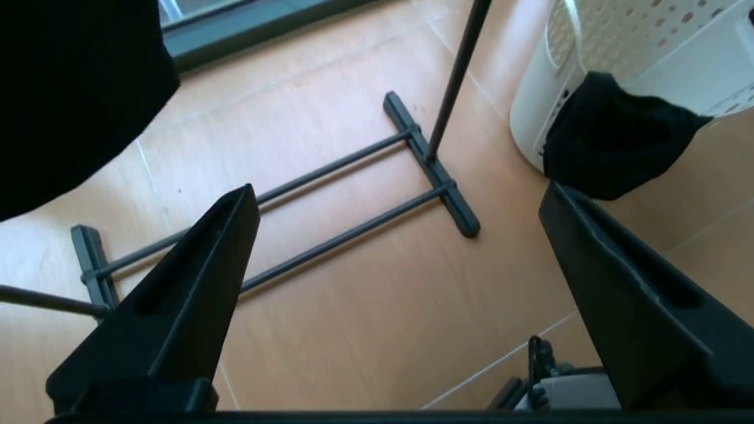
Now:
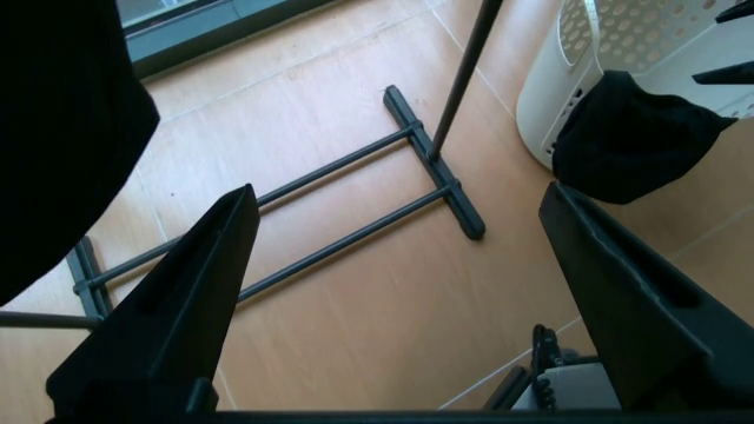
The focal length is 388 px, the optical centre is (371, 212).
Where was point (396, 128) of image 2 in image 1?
[395, 132]
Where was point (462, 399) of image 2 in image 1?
[459, 396]
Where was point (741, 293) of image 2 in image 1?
[729, 293]
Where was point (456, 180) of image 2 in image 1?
[452, 181]
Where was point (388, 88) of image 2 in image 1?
[387, 94]
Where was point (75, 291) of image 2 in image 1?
[83, 280]
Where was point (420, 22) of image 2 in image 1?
[418, 35]
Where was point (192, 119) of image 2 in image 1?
[201, 121]
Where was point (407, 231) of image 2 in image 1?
[404, 229]
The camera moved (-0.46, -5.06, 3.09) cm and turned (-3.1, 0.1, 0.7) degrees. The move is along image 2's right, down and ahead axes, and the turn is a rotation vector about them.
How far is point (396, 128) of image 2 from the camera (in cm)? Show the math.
Match in image 1: (395, 132)
Lens distortion: small
Without the rotation = (395, 132) rotated by (3.1, -0.1, -0.7) degrees = (394, 110)
Shift in y = 110 - 128 = -18 px
Pixels from centre = 110 - 212 = -102 px
Depth = (focal length * move down - pixels from centre * move ahead) / shift = (388 * (-5.06) - (-102) * 3.09) / (-18) = (-1963.28 - (-315.18)) / (-18) = -1648.1 / (-18) = 91.6 cm
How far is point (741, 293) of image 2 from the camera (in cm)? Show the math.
Match in image 1: (729, 293)
Lens distortion: small
Without the rotation = (729, 293) rotated by (3.1, -0.1, -0.7) degrees = (725, 267)
Shift in y = 267 - 293 = -26 px
Pixels from centre = 267 - 212 = 55 px
Depth = (focal length * move down - pixels from centre * move ahead) / shift = (388 * (-5.06) - 55 * 3.09) / (-26) = (-1963.28 - 169.95) / (-26) = -2133.23 / (-26) = 82.0 cm
